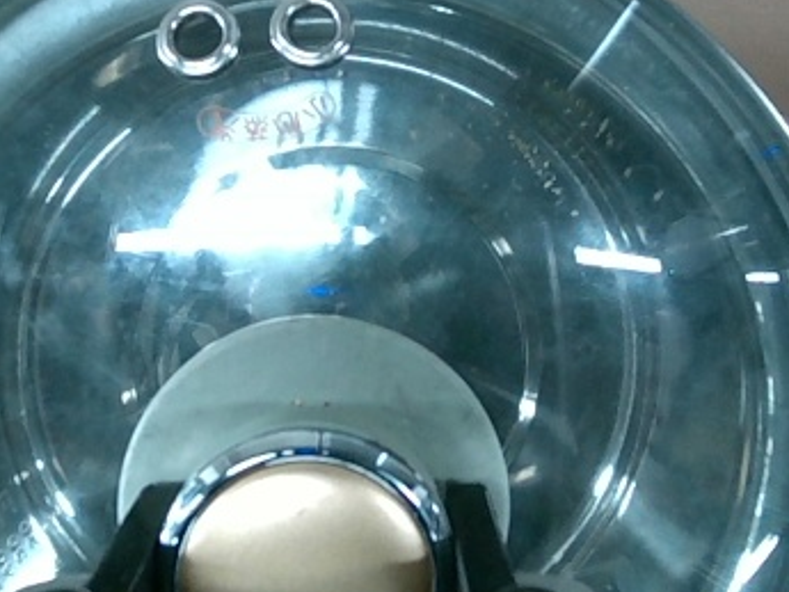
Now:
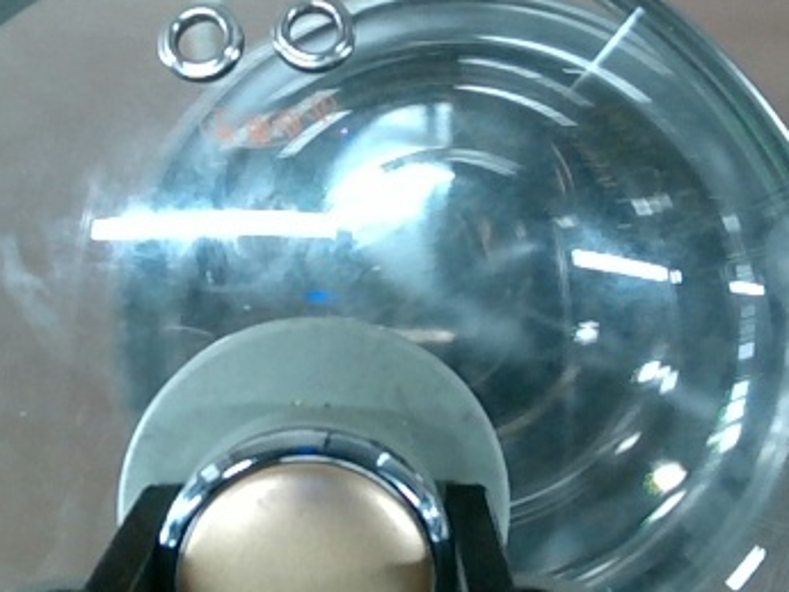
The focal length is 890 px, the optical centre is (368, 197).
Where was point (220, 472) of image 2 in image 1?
moved
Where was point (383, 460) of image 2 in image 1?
moved
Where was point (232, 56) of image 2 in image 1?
moved
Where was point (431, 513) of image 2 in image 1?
moved
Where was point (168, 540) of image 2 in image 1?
moved
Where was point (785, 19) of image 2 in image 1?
out of view
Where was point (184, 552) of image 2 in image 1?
moved
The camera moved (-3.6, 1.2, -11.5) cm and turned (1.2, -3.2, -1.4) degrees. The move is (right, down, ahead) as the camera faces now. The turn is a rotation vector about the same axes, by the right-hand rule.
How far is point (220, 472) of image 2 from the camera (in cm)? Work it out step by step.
Match in image 1: it moved, so can't triangulate
Depth ~ 13.5 cm
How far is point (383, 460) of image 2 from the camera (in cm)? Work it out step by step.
Match in image 1: it moved, so can't triangulate
Depth ~ 13.5 cm
